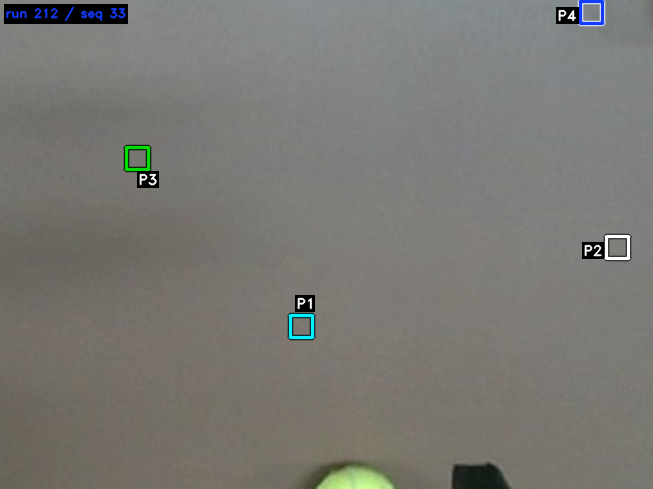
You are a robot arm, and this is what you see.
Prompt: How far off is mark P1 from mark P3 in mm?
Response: 176 mm.

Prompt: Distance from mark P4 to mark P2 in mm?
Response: 176 mm.

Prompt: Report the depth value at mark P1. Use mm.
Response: 680 mm.

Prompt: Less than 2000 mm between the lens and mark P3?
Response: Yes.

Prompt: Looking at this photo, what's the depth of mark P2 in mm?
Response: 687 mm.

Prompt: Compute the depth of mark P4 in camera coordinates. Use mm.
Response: 634 mm.

